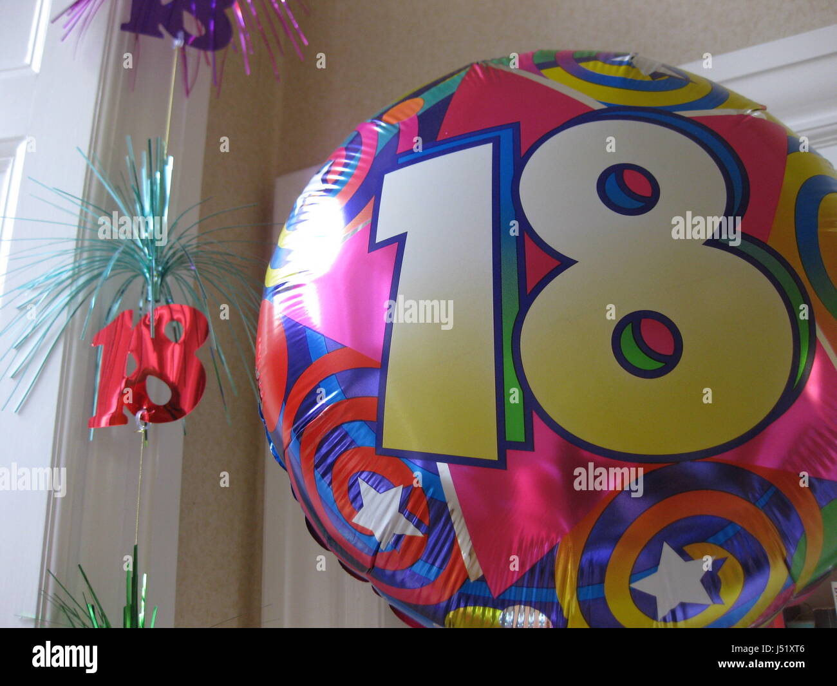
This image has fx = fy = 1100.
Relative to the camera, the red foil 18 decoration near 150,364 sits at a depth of 112 centimetres.
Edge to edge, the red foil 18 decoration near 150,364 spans 12 centimetres.
